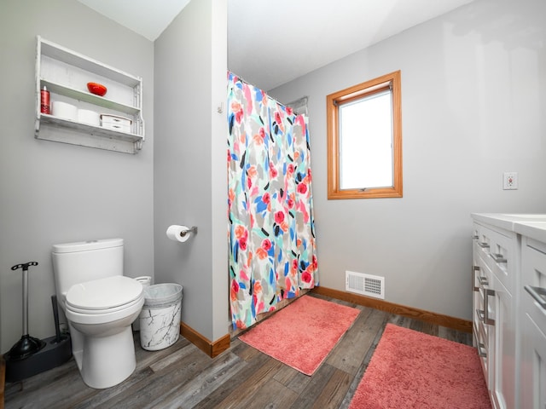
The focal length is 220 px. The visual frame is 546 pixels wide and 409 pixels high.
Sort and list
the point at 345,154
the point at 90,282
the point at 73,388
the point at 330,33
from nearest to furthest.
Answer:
1. the point at 73,388
2. the point at 90,282
3. the point at 330,33
4. the point at 345,154

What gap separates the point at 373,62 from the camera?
2.02m

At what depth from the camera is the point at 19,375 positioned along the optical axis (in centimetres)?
120

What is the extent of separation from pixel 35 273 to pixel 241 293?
1292mm

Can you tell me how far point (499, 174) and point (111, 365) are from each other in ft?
8.59

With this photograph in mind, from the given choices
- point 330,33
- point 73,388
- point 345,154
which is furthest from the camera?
point 345,154

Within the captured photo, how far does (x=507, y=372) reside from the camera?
0.70 meters

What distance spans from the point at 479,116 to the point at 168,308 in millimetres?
2498

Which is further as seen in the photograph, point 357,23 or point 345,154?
point 345,154

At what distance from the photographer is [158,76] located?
6.24 feet

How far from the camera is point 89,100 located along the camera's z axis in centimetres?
160

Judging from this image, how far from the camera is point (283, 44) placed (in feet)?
6.66

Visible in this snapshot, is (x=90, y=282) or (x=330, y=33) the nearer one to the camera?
(x=90, y=282)

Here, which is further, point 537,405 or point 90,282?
point 90,282

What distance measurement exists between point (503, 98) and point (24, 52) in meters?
3.09

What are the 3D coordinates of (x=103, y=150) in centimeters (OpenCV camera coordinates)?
(-127, -41, 168)

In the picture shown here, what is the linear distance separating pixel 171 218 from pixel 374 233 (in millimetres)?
1730

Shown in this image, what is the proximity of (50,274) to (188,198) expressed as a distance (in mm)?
986

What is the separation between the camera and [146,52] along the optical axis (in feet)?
6.31

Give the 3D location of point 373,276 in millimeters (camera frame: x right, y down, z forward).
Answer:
(901, 648, 2018)

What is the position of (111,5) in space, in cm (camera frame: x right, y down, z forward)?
(-116, -143, 162)

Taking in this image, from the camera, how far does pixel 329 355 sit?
4.58 feet

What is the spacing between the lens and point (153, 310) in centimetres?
143
